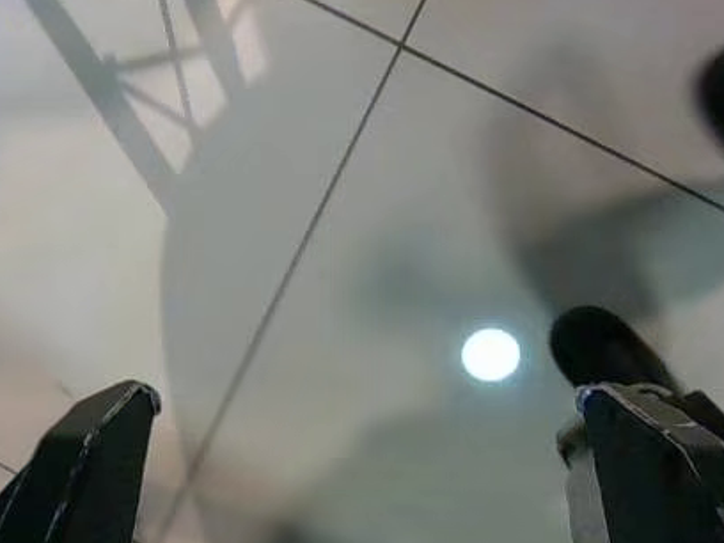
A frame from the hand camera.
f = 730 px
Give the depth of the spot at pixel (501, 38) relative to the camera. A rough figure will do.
61 centimetres
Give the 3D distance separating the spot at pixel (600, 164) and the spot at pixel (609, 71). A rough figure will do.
7 centimetres
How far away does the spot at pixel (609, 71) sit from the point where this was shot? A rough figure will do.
61 centimetres
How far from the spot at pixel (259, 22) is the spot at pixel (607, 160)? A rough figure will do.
32 centimetres
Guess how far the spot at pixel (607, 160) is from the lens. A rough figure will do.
62 centimetres
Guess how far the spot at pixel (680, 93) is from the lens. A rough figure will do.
61 centimetres
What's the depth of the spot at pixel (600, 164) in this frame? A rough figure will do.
62 centimetres
